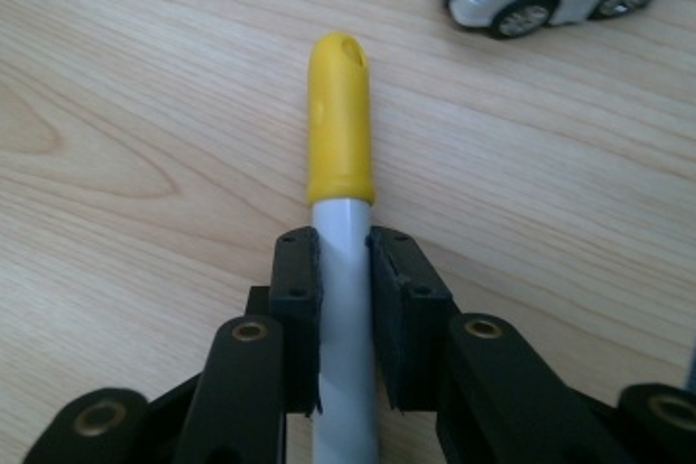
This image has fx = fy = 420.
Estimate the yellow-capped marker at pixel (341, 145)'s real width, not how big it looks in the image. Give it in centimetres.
1.3 cm
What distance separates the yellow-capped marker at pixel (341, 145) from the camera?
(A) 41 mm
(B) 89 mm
(B) 89 mm
